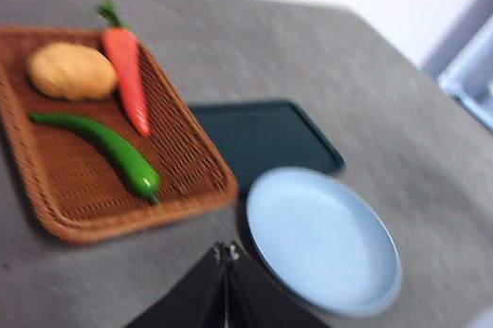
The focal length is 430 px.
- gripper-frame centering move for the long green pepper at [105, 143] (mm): 126 to the left, 61 down
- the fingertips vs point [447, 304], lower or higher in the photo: higher
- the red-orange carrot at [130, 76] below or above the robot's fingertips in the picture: above
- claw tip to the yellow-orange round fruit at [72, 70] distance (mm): 399
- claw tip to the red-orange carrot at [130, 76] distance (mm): 419
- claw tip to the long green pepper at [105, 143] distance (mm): 346
